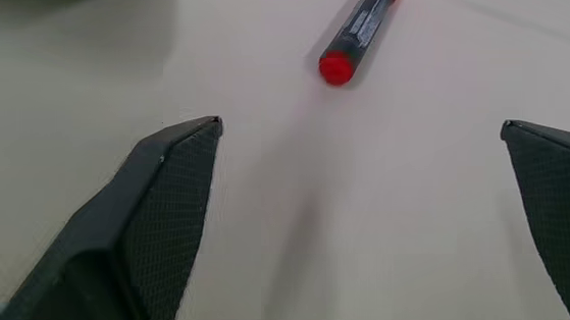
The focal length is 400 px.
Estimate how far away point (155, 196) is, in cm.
6.6
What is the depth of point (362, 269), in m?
0.136
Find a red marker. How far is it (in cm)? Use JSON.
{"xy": [345, 51], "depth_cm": 20.4}
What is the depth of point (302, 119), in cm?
18.1
